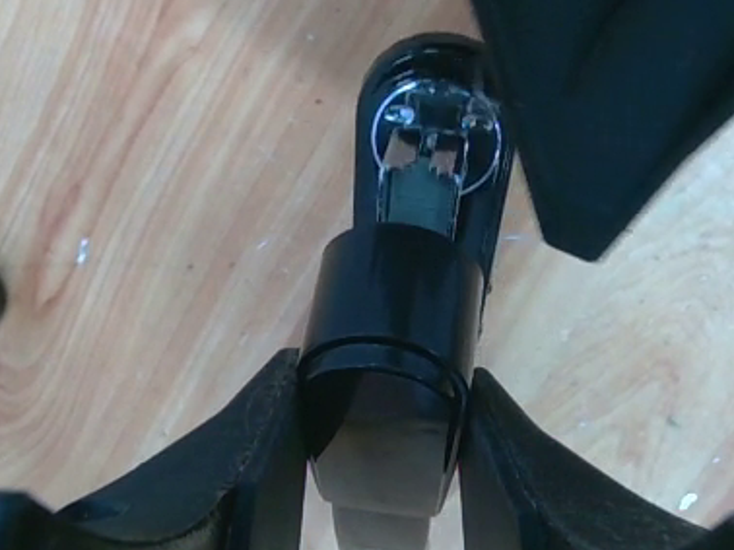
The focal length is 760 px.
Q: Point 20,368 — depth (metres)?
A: 0.278
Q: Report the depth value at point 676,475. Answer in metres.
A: 0.233
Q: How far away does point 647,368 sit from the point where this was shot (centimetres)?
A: 23.3
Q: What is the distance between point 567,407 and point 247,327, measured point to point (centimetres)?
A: 10.9
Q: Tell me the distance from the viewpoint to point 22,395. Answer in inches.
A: 11.0
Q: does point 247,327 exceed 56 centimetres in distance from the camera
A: no
